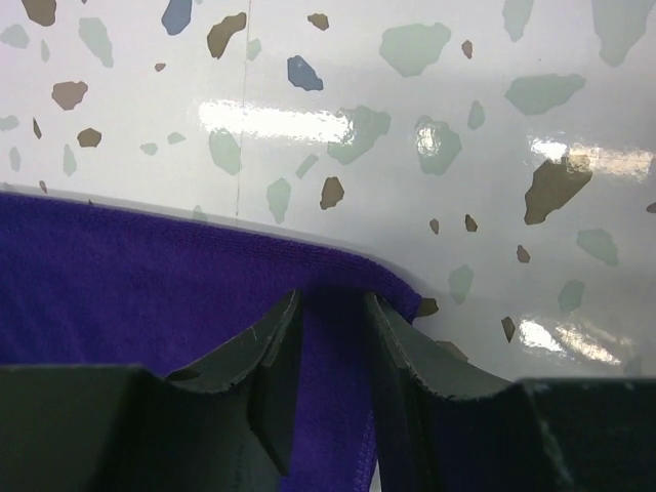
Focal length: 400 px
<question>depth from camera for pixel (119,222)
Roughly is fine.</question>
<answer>0.18 metres</answer>
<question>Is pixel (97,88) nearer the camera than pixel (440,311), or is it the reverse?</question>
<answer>Pixel (440,311)</answer>
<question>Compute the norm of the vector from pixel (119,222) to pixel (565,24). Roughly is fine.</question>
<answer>0.18 metres</answer>
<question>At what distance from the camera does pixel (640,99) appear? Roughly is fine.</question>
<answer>0.11 metres</answer>
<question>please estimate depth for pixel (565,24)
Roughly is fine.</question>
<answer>0.12 metres</answer>
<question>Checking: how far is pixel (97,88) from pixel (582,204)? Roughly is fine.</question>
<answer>0.19 metres</answer>
